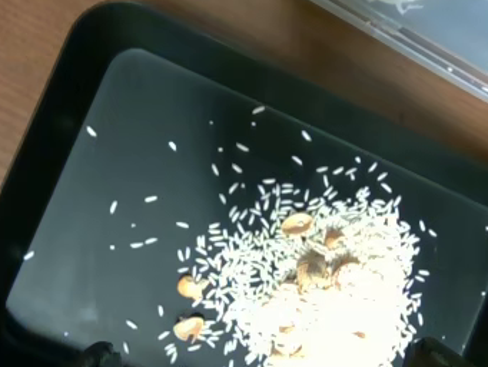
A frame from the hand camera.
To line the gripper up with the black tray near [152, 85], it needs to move 5.6 cm left.
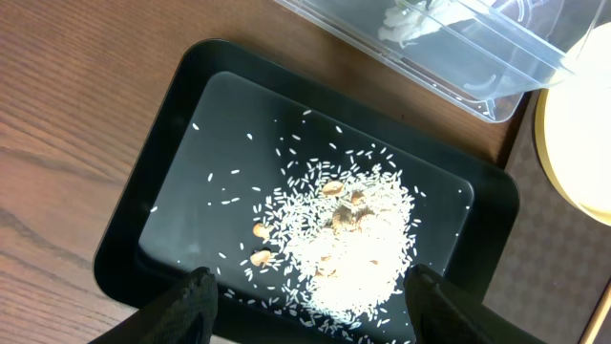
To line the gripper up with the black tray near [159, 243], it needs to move 11.4 cm left.
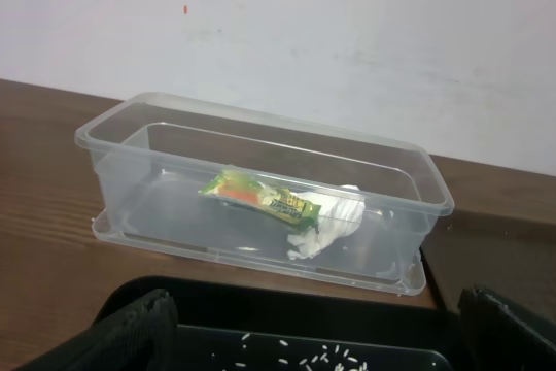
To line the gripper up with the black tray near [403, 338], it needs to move 7.1 cm right.
